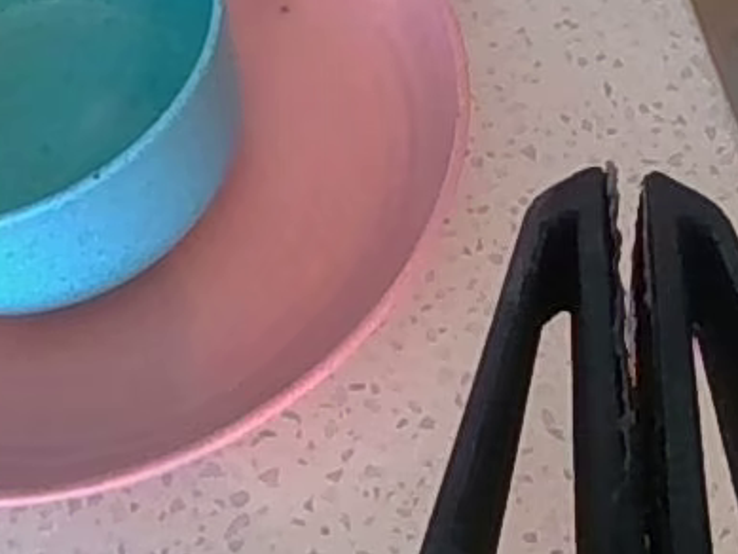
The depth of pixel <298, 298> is 30.8cm.
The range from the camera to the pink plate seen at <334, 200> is 31.9cm.
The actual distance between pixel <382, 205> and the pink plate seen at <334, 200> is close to 1.3cm.
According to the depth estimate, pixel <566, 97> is 33.5cm from the camera.
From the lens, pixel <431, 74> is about 31.9cm away.
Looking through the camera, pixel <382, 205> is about 31.4cm away.
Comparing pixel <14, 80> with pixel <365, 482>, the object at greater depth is pixel <14, 80>.
